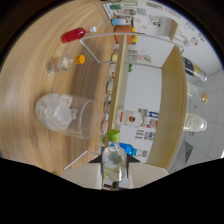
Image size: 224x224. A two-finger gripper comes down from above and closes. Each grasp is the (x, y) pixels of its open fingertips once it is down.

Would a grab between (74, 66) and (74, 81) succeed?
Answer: No

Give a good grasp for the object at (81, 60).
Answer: [[69, 52], [71, 69]]

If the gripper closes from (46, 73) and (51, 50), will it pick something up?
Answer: No

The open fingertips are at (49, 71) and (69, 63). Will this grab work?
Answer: Yes

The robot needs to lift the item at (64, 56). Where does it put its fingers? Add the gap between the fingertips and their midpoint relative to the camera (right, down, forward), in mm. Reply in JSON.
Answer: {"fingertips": [[57, 47], [64, 79]], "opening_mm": 83, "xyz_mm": [-111, -105, 140]}

